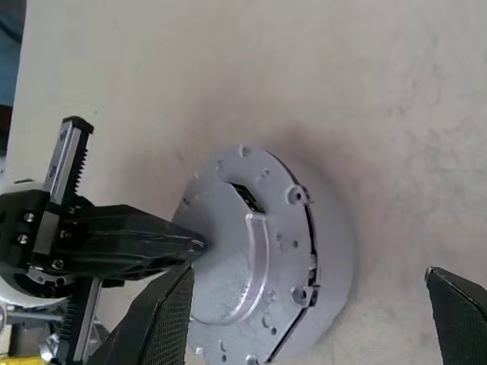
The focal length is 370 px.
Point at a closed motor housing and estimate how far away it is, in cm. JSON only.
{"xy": [269, 261], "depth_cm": 14.1}
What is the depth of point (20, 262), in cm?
14.8
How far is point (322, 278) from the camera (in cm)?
13.4
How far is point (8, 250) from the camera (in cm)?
15.0
